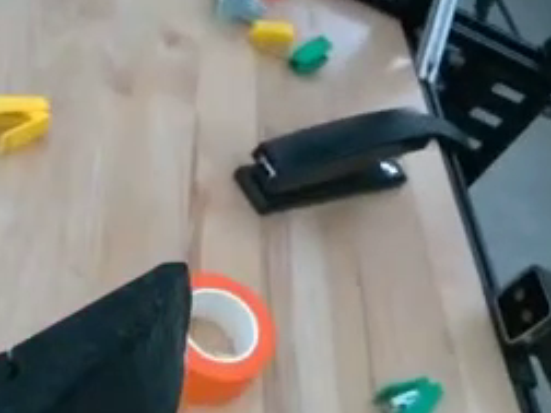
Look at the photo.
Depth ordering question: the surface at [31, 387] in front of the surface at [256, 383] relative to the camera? Yes
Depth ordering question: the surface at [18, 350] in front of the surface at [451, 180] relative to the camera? Yes
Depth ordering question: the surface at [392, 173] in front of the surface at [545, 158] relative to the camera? Yes
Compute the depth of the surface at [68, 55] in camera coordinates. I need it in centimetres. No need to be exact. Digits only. 48
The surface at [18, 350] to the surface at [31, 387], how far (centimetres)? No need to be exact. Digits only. 1
